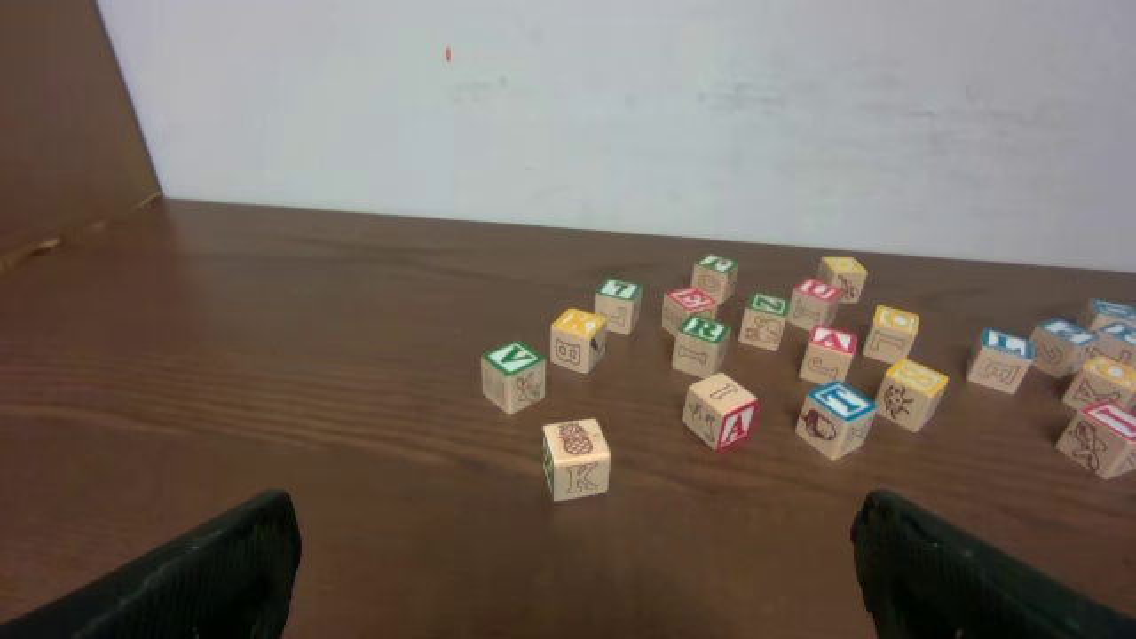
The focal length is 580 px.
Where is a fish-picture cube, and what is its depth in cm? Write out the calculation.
Position in the image: (577, 347)
Edge pixels: (578, 309), (578, 371)
Span in pixels = 371 − 309 = 62 px
True span ≈ 4.4 cm
Depth = focal length × true span / span in pixels = 580 × 4.4 / 62 = 41.2 cm
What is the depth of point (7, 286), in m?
0.475
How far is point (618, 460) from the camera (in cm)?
33.2
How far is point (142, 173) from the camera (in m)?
0.632
